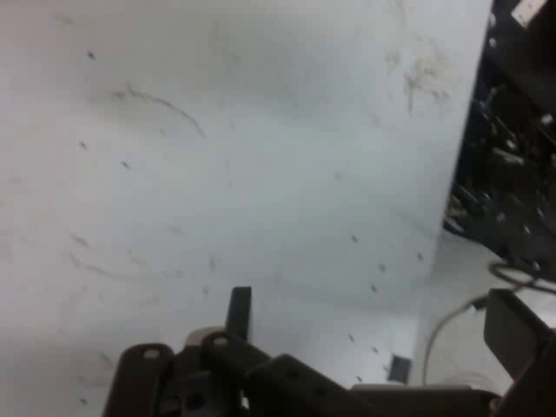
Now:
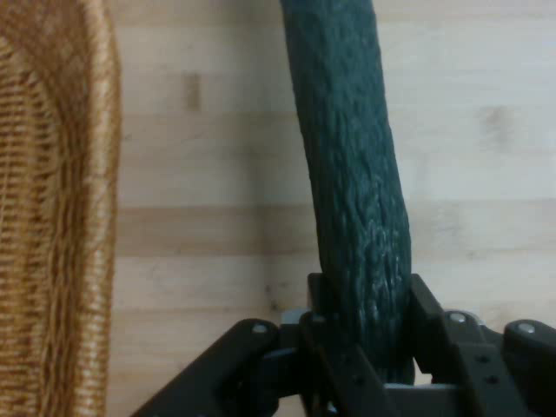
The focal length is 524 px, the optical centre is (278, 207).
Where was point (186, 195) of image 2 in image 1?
out of view
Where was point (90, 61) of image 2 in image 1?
out of view
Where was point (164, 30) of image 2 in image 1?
out of view
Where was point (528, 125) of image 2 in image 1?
out of view
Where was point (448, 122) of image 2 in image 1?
out of view
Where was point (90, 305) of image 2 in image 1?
out of view
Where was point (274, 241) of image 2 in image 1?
out of view
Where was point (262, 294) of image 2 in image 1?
out of view
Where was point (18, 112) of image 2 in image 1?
out of view
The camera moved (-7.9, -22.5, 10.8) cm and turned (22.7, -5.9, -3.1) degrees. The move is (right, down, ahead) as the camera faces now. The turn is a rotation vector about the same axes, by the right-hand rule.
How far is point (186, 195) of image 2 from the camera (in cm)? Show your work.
In image 1: out of view, so can't triangulate
Estimated depth ≈ 25.6 cm
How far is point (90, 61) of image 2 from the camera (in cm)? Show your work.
In image 1: out of view, so can't triangulate
Estimated depth ≈ 18.8 cm
